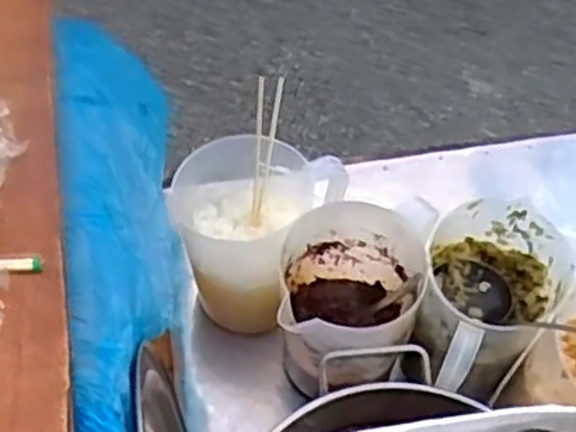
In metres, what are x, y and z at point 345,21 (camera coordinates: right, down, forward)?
(0.156, -0.527, 2.211)

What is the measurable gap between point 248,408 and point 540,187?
501 mm

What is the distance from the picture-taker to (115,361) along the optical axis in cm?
56.7

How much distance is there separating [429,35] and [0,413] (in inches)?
73.97

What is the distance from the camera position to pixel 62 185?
632mm

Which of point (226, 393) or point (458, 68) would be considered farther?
point (458, 68)

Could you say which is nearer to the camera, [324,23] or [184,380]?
[184,380]

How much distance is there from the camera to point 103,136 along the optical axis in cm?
70.1

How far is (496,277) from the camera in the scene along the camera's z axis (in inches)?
31.96

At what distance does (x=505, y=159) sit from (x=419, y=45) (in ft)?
3.71

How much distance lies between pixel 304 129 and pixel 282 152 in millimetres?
1149

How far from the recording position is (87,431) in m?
0.53

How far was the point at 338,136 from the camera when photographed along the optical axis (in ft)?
6.37

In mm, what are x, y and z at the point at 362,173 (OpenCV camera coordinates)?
(96, -56, 1059)

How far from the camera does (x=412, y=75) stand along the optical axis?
207.6 centimetres

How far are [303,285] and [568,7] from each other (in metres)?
1.78

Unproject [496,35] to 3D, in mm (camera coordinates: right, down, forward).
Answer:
(563, -486, 2215)

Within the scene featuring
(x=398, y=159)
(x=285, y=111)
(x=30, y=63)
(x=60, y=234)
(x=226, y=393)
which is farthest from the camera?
(x=285, y=111)

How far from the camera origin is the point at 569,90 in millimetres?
2079

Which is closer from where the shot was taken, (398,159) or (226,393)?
(226,393)

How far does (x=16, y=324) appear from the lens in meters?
0.55

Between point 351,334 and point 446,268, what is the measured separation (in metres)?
0.14

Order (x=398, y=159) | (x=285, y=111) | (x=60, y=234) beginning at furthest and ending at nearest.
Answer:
(x=285, y=111), (x=398, y=159), (x=60, y=234)
